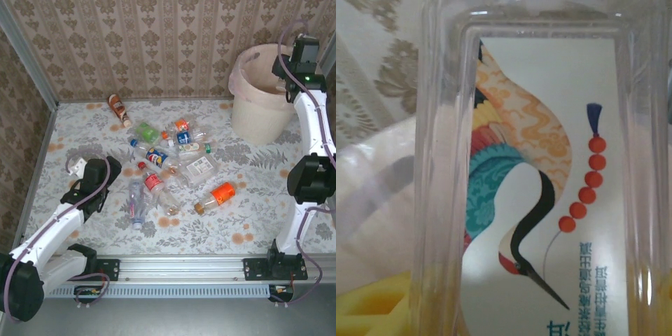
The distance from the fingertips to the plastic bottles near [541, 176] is 0.04 meters.
